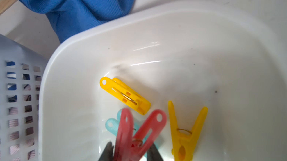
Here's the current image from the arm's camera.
the white bowl located at (x=200, y=31) lateral displacement from the fingertips: Right 4.2 centimeters
Up/down to aim the gripper at the white bowl located at (x=200, y=31) (camera frame): Up
the white bowl located at (x=200, y=31) depth (from camera): 7.4 centimeters
